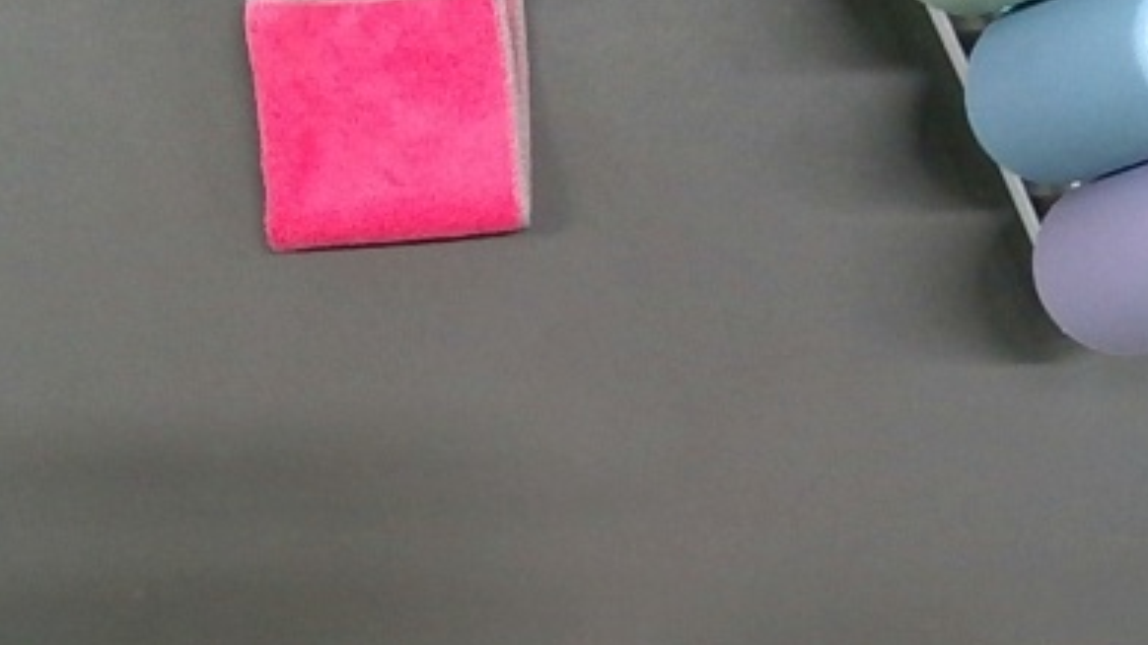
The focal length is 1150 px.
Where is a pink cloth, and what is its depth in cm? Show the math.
Position in the image: (392, 69)
Endpoints: (258, 114), (524, 94)
Size in the image = √((524 - 258)² + (114 - 94)²) = 267 px
Physical size ≈ 12.0 cm
Distance = focal length × physical size / size in the image = 1150 × 12.0 / 267 = 51.7 cm
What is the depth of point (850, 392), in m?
0.555
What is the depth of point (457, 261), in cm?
54.4
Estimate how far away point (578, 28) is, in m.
0.518
